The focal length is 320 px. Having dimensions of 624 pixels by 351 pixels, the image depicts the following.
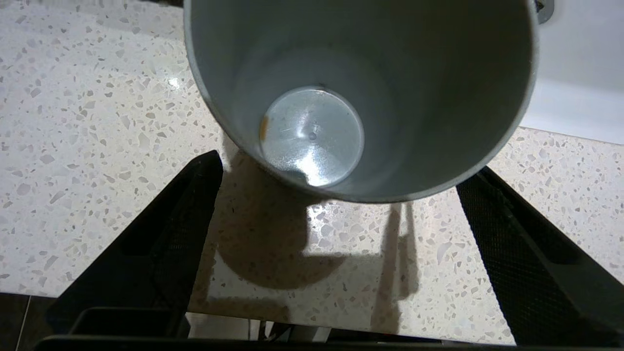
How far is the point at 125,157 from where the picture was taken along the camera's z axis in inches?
6.45

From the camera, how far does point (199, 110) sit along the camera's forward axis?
17.1cm

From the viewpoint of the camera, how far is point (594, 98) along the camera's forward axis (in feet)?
1.146

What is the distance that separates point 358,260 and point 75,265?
0.143 meters

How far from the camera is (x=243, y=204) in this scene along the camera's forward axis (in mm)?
168

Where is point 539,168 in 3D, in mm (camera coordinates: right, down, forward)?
(137, -6, 192)

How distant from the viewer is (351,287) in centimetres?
17.0

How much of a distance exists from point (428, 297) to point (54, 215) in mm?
199

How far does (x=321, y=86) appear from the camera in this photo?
6.83 inches

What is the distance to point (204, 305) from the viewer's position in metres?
0.160

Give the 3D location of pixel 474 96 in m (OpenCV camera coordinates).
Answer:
(0.049, -0.026, 0.098)

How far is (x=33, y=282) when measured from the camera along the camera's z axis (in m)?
0.153

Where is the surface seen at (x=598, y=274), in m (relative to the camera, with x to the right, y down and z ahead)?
(0.073, 0.024, 0.081)

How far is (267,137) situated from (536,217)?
0.412 feet

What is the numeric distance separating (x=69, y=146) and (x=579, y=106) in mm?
461

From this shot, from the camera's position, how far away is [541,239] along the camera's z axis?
3.60 inches
